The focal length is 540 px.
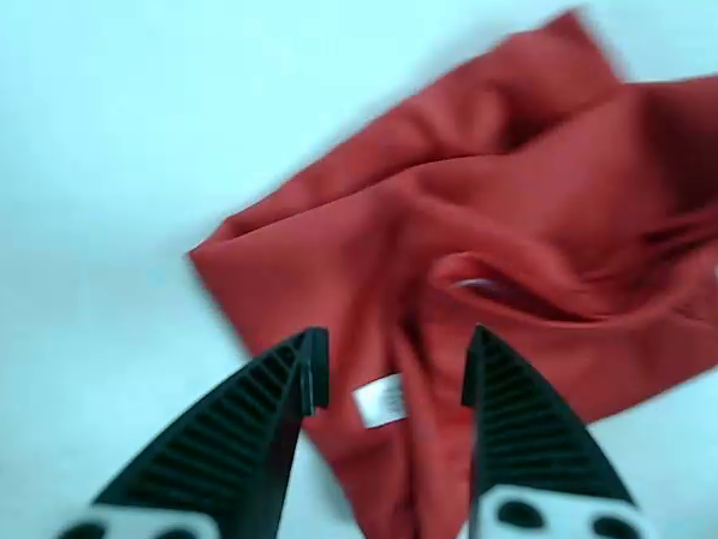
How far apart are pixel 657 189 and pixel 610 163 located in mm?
21

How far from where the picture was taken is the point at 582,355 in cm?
20.4

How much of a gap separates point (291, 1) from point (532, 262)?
0.406 ft

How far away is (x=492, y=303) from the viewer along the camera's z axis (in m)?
0.200

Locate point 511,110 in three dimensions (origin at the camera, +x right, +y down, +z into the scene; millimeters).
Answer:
(53, -55, 188)

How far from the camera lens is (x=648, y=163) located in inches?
7.44

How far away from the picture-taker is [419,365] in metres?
0.210

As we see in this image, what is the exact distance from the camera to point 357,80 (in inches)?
7.60

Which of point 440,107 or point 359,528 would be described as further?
point 359,528

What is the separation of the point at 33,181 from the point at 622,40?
0.218m

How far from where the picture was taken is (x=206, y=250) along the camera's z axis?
0.202 m

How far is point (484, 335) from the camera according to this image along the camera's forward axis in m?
0.123

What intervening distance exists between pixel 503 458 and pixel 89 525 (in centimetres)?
6.2

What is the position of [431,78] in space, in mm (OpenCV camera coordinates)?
(25, -67, 192)

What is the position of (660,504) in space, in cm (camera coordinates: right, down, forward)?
(12.7, 9.9, 22.9)

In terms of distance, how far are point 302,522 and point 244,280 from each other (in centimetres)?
11.2

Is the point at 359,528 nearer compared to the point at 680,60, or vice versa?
the point at 680,60

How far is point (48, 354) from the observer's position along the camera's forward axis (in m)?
0.220

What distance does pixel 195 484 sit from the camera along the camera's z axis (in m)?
0.084

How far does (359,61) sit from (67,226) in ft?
0.412
